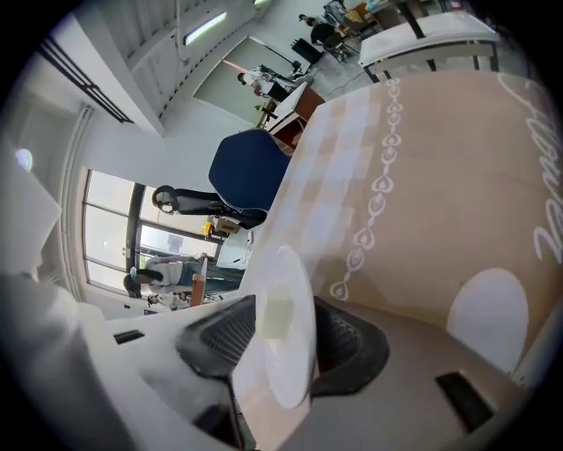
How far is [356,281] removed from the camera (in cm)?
9.8

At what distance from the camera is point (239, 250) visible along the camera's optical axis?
7.741ft

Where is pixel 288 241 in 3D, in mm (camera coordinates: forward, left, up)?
(185, -10, -16)

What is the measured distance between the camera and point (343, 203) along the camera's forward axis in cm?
12.8

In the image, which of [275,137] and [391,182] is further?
[275,137]

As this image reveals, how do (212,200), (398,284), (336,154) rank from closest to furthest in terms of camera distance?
1. (398,284)
2. (336,154)
3. (212,200)

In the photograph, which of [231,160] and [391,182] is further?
[231,160]

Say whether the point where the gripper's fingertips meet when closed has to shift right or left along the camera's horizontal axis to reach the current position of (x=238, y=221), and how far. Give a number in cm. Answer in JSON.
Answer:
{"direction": "left", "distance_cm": 34.3}

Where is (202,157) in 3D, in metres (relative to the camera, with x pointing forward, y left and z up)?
(2.607, 1.836, 1.709)

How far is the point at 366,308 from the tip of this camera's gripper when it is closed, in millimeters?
85

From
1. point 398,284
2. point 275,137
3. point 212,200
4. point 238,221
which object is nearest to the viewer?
point 398,284

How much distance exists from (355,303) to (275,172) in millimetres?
731

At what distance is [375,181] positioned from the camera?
0.10 m

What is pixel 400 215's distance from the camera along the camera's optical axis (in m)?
0.08

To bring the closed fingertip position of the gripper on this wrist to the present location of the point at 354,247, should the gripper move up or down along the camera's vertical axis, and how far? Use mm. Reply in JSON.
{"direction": "up", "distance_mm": 39}

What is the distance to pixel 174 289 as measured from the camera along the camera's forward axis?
1119mm

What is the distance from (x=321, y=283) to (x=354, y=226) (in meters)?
0.06

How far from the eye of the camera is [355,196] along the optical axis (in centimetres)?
11.8

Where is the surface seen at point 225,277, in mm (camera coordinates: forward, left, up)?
(1458, 661, -557)

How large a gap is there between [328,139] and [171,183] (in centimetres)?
358.5

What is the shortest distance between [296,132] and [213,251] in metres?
3.56

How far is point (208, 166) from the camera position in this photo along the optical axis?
2734 millimetres

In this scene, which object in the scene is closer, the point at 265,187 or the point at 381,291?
the point at 381,291

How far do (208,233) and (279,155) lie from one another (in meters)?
3.12

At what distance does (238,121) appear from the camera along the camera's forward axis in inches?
107.06

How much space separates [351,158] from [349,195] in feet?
0.16

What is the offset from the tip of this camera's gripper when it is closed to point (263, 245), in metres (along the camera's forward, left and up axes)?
(0.134, 0.026, 0.026)
